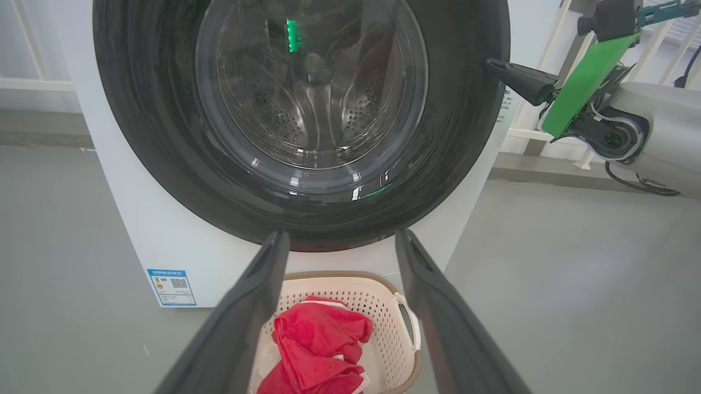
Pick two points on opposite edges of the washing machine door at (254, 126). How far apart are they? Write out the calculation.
Actual size ≈ 46.0 cm
Edge pixels: (119, 126), (492, 126)
Apparent size = 492 - 119 = 373 px
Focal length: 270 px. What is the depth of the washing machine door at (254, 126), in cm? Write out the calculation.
Distance = focal length · actual size / apparent size = 270 · 46.0 / 373 = 33.3 cm
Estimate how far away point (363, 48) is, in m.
0.35
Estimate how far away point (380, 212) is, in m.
0.42
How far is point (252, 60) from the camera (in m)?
0.35
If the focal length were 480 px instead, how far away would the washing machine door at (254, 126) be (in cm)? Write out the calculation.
Distance = focal length · actual size / apparent size = 480 · 46.0 / 373 = 59.2 cm
